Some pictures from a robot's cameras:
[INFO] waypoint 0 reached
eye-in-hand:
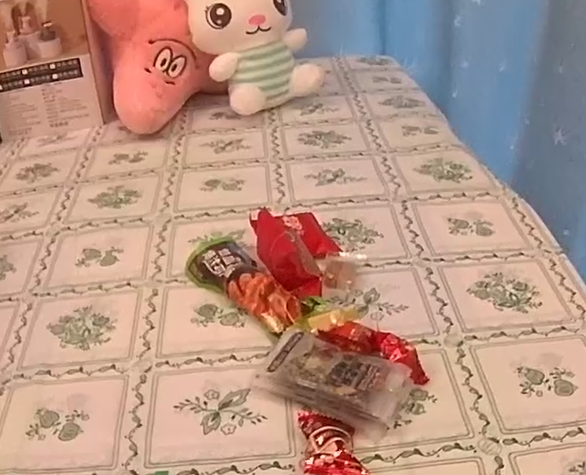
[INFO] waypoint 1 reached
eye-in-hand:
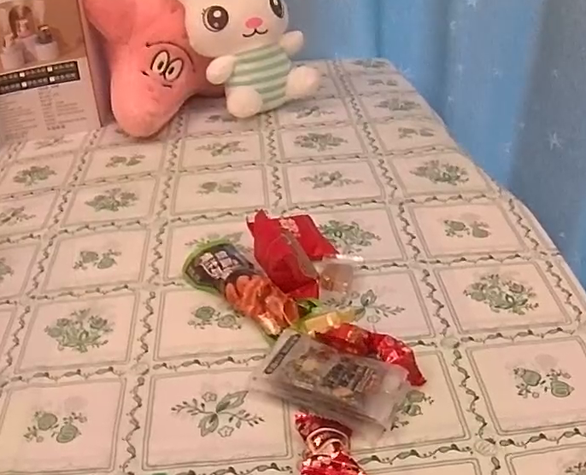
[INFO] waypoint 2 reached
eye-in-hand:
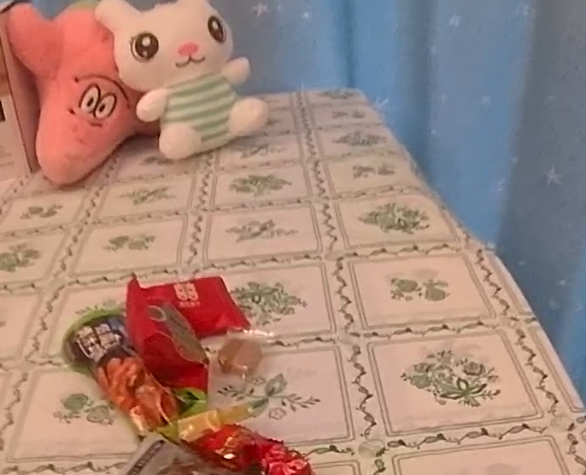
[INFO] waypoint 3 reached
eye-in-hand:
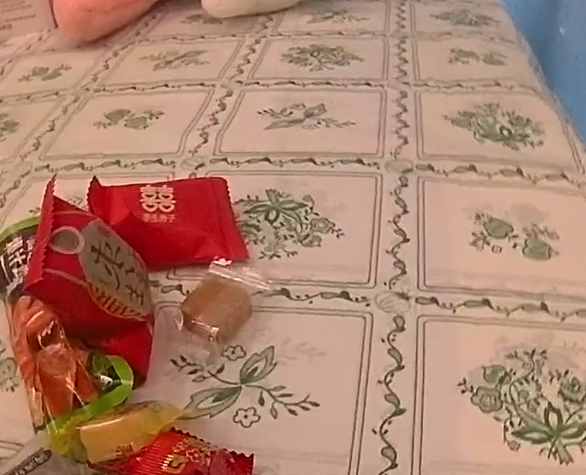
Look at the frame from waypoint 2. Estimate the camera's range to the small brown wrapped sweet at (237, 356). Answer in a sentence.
The depth is 0.351 m.

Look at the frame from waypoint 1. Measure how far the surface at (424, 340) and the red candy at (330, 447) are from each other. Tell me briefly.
0.121 m or so.

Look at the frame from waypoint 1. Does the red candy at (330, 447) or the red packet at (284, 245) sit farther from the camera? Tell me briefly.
The red packet.

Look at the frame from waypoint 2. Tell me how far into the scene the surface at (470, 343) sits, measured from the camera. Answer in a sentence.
The camera is 0.363 m from the surface at (470, 343).

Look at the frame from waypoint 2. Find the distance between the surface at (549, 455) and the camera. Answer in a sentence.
I'd estimate 0.283 m.

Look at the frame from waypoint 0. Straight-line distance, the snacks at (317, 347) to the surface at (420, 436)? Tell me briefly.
Straight line: 0.081 m.

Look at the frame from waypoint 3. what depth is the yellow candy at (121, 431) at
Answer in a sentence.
The camera is 0.177 m from the yellow candy at (121, 431).

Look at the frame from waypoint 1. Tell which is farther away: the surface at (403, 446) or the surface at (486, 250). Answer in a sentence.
The surface at (486, 250) lies farther out.

